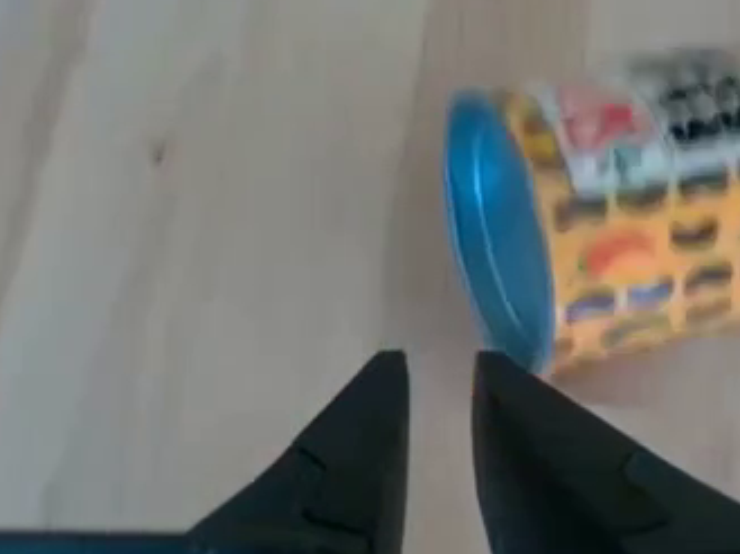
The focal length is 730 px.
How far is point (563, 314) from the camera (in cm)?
13.9
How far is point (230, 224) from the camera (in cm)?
19.3
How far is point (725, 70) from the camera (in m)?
0.14
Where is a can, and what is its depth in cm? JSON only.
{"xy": [635, 185], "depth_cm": 13.5}
